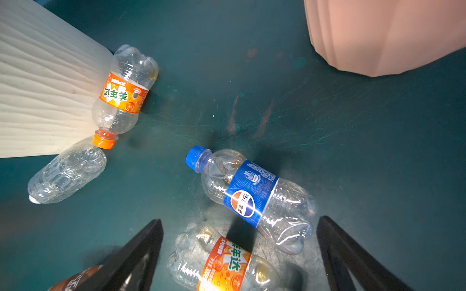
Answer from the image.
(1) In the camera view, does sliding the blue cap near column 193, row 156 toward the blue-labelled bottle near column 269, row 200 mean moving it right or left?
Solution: Right
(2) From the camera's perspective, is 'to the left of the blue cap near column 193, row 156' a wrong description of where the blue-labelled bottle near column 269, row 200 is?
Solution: Yes
